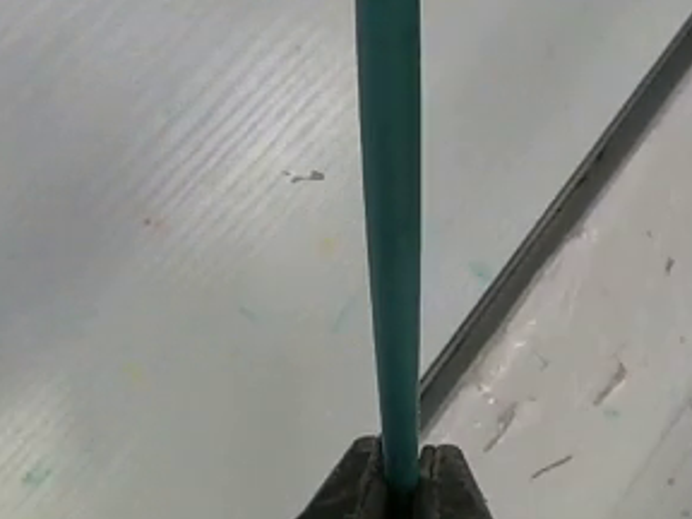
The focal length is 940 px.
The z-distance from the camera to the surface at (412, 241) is 11.5 centimeters.
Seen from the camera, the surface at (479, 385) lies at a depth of 30.4 centimeters.
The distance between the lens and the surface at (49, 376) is 24.6 centimeters.
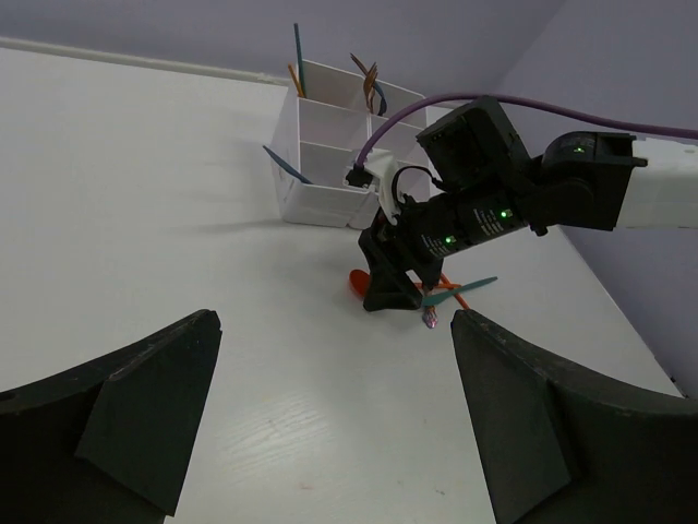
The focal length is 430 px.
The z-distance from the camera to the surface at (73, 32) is 55.7 centimeters.
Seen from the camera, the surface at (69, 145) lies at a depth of 46.5 centimeters.
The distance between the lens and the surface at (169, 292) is 42.0 centimeters.
